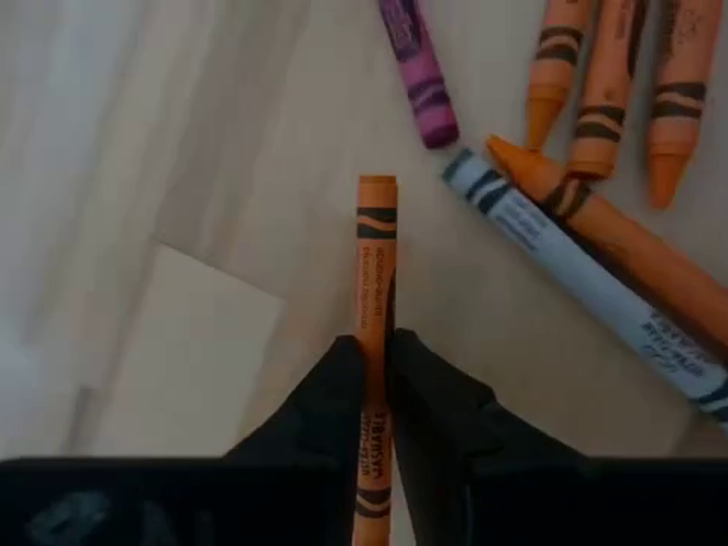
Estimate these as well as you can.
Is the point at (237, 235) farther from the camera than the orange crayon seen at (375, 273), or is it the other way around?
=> The point at (237, 235)
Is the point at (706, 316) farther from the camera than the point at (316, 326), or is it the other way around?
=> The point at (316, 326)
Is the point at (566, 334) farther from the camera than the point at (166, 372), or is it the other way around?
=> The point at (166, 372)
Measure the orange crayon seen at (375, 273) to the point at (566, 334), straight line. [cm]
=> 4.6 centimeters
